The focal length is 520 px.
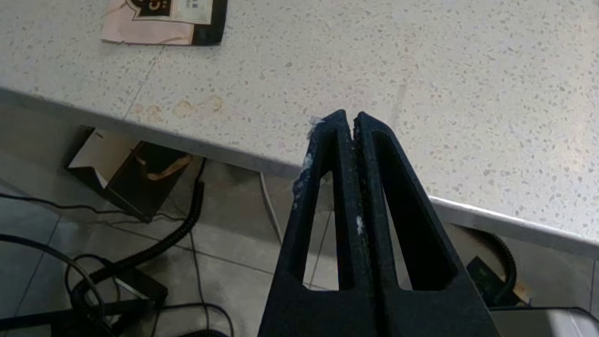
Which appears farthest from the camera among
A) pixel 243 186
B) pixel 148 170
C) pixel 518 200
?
pixel 243 186

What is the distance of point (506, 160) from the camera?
357 millimetres

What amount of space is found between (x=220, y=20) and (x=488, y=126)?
21.3cm

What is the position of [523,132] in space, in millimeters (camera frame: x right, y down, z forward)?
(158, -26, 364)

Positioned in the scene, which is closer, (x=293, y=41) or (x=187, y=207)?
(x=293, y=41)

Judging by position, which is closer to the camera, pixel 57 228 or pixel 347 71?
pixel 347 71

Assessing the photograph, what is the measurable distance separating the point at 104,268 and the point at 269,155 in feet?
3.073

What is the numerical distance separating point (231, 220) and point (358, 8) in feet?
2.909

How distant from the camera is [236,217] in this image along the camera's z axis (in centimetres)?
122.9

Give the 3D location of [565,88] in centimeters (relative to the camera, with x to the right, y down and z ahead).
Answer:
(19.4, -5.8, 37.5)

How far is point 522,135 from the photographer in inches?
14.30

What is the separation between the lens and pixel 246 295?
1171mm

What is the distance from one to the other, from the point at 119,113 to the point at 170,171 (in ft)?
2.555

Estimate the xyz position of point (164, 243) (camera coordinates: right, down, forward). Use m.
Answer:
(-0.305, 0.169, 1.194)

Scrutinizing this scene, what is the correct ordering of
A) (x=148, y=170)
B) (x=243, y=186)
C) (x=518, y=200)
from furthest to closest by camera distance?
(x=243, y=186)
(x=148, y=170)
(x=518, y=200)

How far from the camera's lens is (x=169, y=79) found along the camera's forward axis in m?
0.381

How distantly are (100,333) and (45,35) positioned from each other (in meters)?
0.830

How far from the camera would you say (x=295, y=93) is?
1.232 feet

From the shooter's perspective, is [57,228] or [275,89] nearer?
[275,89]

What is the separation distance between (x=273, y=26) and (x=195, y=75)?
0.232ft

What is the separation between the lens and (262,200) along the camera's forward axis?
1242mm

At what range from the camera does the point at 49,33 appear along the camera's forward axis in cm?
39.5

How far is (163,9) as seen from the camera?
39.2 cm
